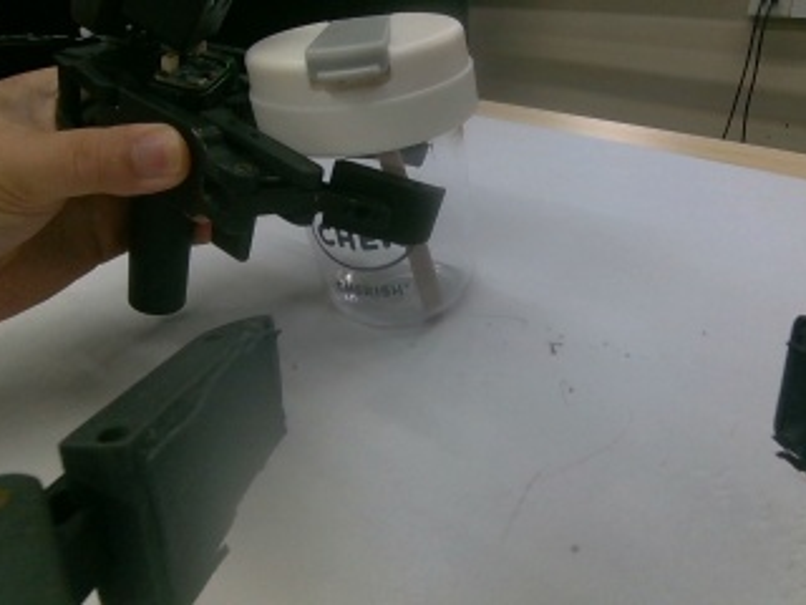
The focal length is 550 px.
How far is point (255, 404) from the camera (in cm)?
8.0
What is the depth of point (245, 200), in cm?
16.0
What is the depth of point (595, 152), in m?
0.394
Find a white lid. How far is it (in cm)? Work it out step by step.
Position in the image: (379, 114)
Edges: (250, 100), (473, 72)
Apparent span = √((473 - 250)² + (100 - 72)²) = 225 px
Actual span ≈ 7.4 cm
Depth = focal length × actual span / apparent span = 550 × 7.4 / 225 = 18.1 cm
